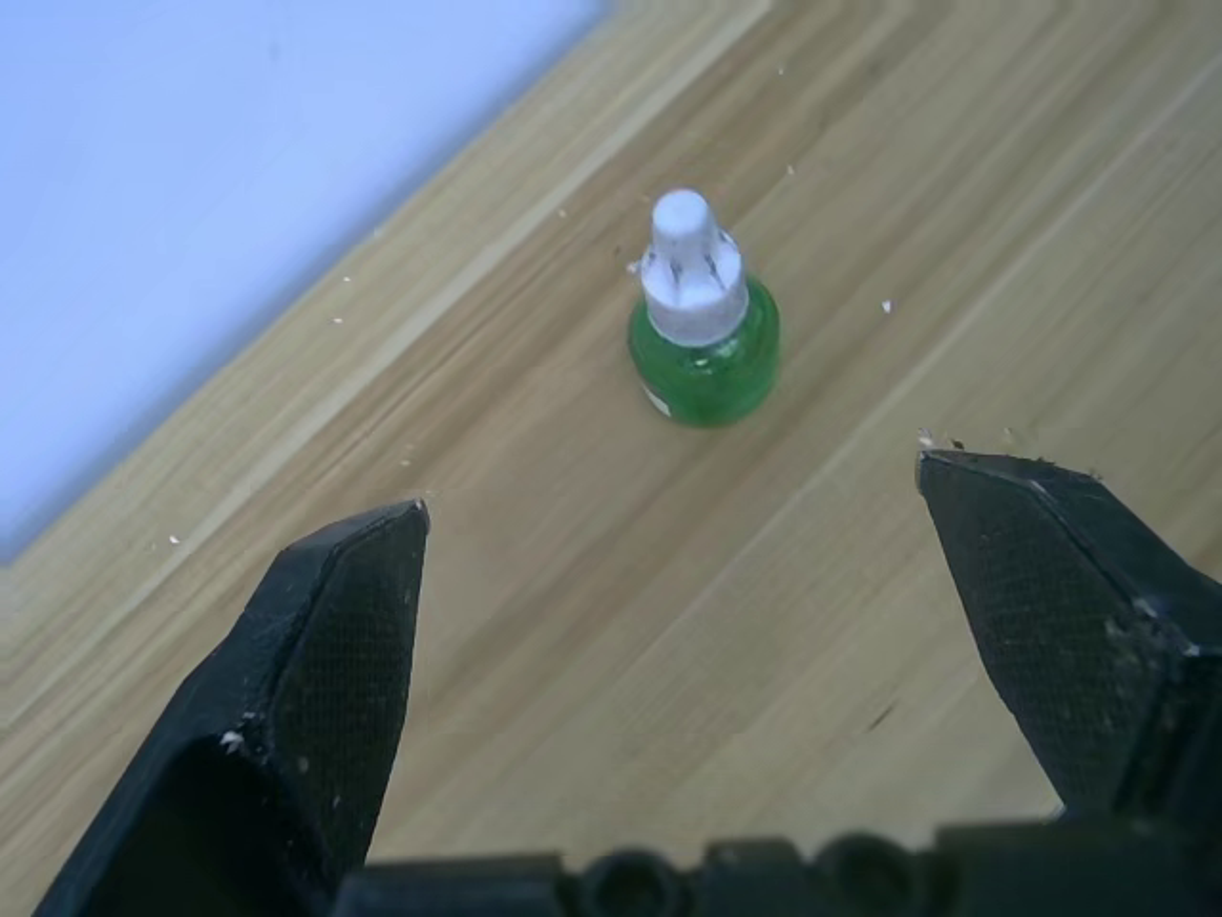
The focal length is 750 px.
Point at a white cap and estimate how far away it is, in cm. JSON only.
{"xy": [694, 277], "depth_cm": 18.4}
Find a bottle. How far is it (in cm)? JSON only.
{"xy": [707, 319], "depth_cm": 19.2}
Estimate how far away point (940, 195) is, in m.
0.26
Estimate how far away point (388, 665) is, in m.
0.09
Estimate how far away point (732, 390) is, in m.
0.22
